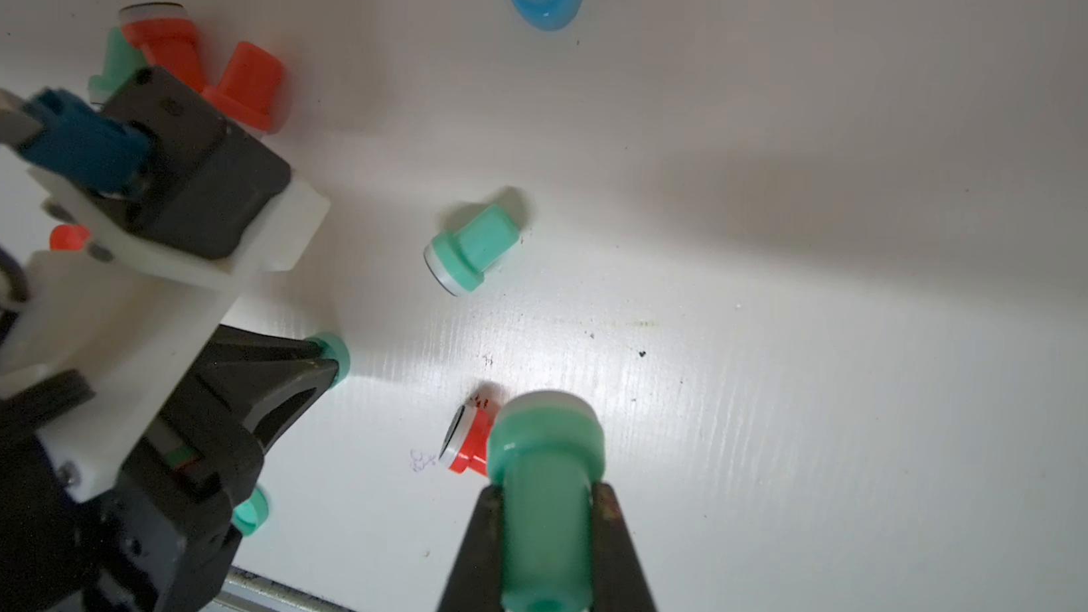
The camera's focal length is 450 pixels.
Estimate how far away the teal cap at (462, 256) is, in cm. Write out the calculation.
True span ≈ 3.7 cm
Edge pixels: (436, 277), (511, 219)
Span in pixels = sqrt((511 - 436)^2 + (277 - 219)^2) = 95 px
Depth = focal length * true span / span in pixels = 450 * 3.7 / 95 = 17.5 cm
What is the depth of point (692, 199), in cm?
17.7
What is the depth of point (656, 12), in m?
0.17
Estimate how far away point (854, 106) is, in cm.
16.0
